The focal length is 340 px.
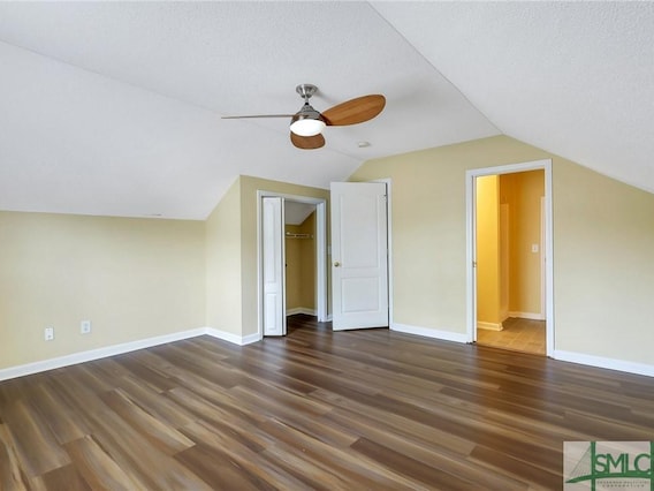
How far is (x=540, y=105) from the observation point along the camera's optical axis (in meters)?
2.11

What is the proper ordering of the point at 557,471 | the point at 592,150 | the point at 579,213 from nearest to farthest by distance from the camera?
1. the point at 557,471
2. the point at 592,150
3. the point at 579,213

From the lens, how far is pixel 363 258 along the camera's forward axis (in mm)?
4854

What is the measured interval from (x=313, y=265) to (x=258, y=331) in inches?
71.4

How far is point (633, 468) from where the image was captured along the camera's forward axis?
1.93 m

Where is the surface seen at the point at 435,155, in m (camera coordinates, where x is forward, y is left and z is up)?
(4.43, -1.41, 1.18)

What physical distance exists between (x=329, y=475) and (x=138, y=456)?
1.15 m

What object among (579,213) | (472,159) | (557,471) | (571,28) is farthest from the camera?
(472,159)

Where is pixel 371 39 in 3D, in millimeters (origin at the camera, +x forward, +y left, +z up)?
(2052, -266, 1250)

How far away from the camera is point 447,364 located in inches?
137

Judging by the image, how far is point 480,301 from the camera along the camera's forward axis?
16.3ft

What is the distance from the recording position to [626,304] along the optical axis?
329cm

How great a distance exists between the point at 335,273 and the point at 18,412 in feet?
11.6

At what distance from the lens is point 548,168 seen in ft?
12.0

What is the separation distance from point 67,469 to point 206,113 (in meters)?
2.86

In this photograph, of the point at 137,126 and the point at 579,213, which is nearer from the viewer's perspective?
the point at 137,126

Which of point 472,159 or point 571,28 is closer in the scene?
point 571,28

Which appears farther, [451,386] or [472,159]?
[472,159]

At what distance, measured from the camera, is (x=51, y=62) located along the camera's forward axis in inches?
86.9

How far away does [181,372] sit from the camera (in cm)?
327

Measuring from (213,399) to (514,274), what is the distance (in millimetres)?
5107

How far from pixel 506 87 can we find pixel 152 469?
3.02 m

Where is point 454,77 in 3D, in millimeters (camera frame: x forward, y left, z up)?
(2282, -847, 1121)
